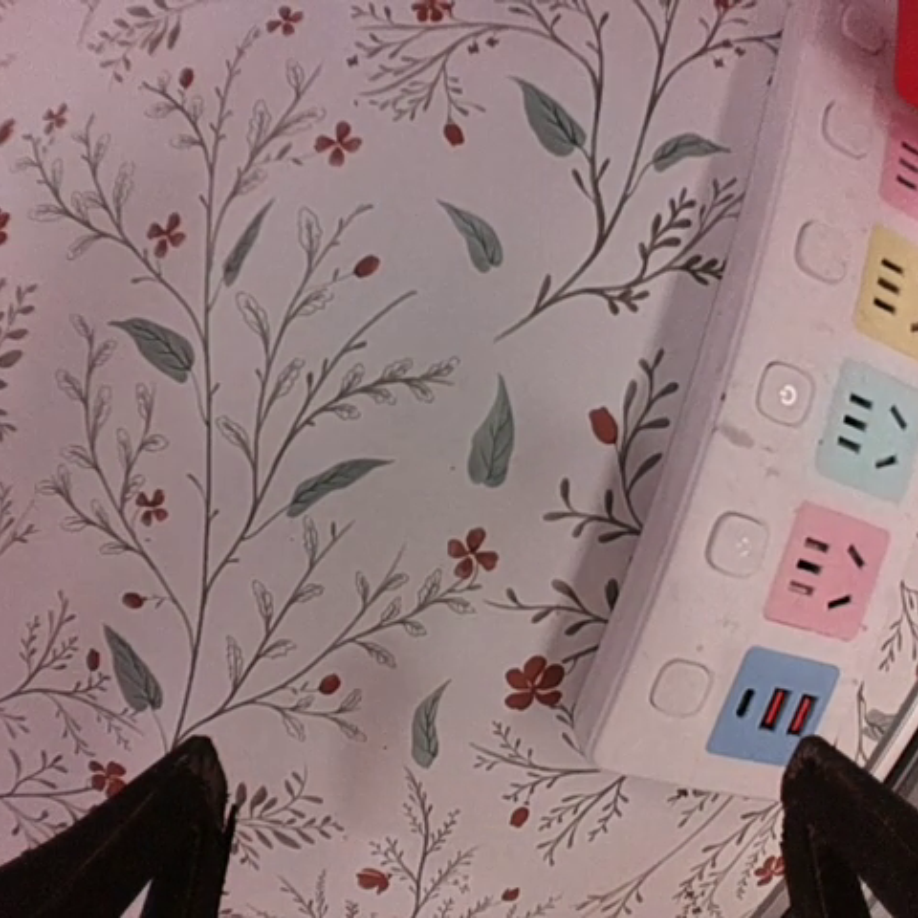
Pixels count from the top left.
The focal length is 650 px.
How far left/right must the TCP travel to sit in line with the power strip? No need to be exact. right by 8 cm
What vertical correction in the tool frame aligns the tool tip with the yellow plug cube? No need to be exact. up by 5 cm
How far to the left or right of where the gripper is pointing is the yellow plug cube? No need to be exact. right by 11 cm
Does the TCP fall short of the yellow plug cube after 6 cm along its heading? (yes/no) yes
